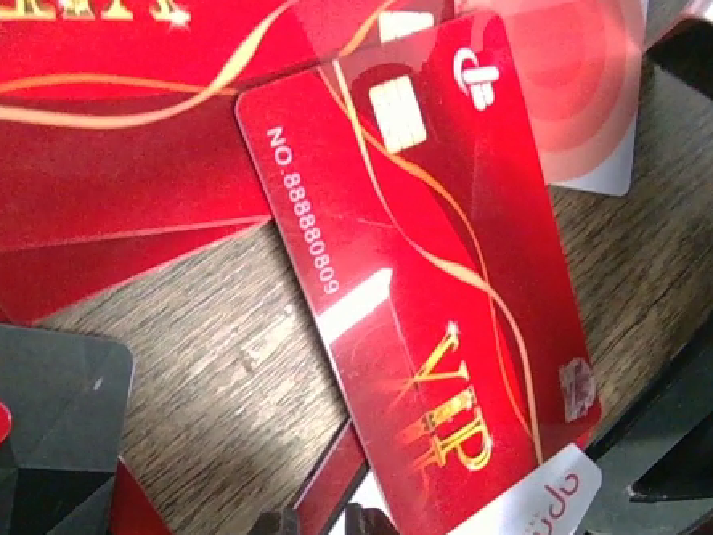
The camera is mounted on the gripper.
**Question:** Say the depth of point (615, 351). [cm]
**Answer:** 14.0 cm

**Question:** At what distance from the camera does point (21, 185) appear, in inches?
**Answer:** 3.2 in

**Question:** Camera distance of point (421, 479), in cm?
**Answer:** 11.3 cm

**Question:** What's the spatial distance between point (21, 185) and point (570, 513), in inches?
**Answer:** 4.8 in

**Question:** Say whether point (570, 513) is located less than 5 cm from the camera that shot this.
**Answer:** no

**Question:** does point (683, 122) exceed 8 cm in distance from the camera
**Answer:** yes

